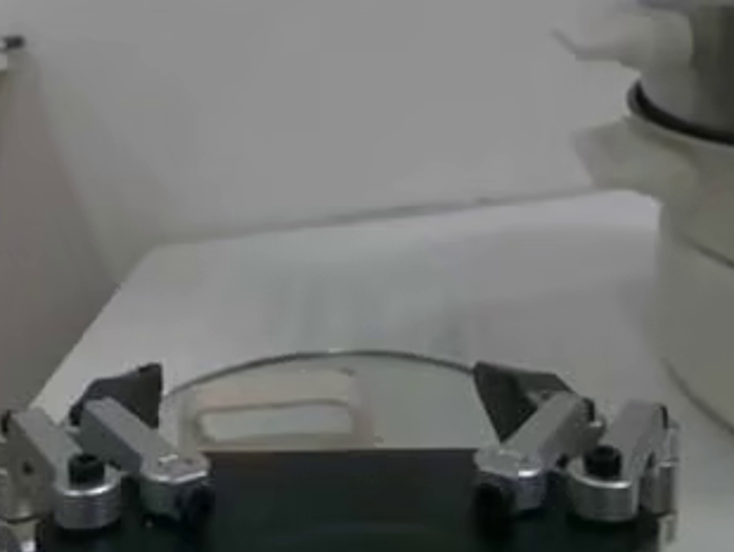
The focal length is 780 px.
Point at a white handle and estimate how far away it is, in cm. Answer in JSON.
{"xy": [638, 36], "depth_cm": 33.3}
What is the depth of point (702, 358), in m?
0.362
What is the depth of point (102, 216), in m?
0.772
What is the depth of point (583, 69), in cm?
67.1
